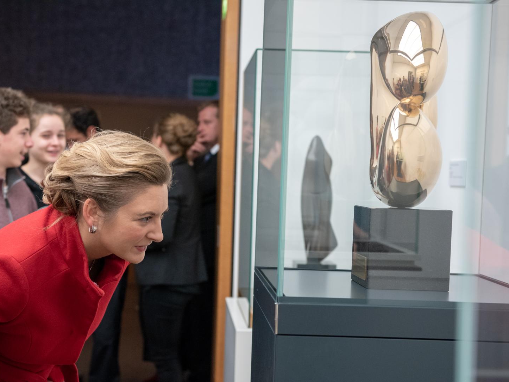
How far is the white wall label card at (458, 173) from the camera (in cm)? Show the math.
Opposite edges: (457, 159), (457, 187)
Actual size ≈ 5.6 cm
Size in the image = 187 - 159 = 28 px
Focal length ≈ 570 px
Depth = focal length × actual size / size in the image = 570 × 5.6 / 28 = 114.0 cm
